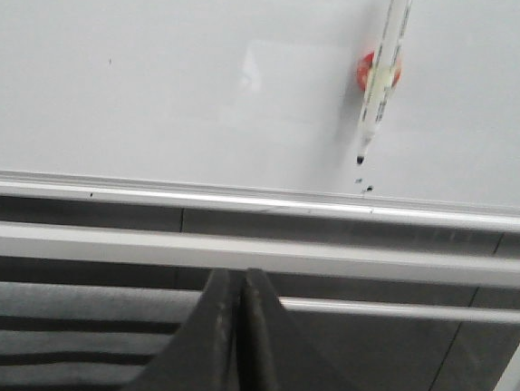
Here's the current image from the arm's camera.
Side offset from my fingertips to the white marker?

93 millimeters to the right or so.

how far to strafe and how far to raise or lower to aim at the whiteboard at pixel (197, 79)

Jog 23 millimeters to the left and 26 millimeters up.

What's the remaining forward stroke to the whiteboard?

About 206 millimeters along the axis.

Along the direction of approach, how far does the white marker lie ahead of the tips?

Approx. 187 millimeters.

